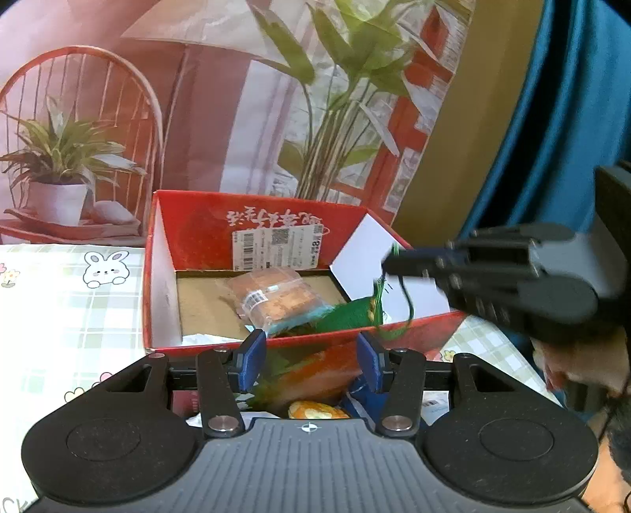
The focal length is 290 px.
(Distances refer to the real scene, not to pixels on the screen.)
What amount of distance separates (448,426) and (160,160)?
1.685ft

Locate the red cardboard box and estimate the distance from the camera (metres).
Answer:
(252, 225), 0.369 metres

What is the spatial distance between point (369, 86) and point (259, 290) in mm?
398

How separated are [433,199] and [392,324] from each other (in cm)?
52.5

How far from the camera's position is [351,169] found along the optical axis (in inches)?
21.29

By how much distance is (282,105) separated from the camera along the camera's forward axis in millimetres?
436

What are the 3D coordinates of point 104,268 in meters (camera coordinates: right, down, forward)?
(-0.287, 0.006, 0.341)

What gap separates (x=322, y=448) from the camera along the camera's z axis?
0.172 ft

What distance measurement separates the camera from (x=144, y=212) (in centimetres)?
47.2

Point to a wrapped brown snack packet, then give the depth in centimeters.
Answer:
(272, 294), 32.7 centimeters

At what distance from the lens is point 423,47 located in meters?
0.410

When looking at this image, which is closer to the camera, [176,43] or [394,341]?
[394,341]

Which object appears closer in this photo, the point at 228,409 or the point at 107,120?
the point at 228,409

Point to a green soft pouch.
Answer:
[349, 314]

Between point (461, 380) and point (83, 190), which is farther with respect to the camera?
point (83, 190)

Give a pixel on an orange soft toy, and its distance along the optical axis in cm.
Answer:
(316,410), 21.7 cm

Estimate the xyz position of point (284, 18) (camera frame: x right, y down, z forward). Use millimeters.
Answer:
(-38, -383, 340)

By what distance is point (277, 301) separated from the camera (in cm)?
32.0

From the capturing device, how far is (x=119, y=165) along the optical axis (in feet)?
1.330

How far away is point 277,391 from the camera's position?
21.1cm

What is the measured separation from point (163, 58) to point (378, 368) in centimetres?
48.7

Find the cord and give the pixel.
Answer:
(379,300)
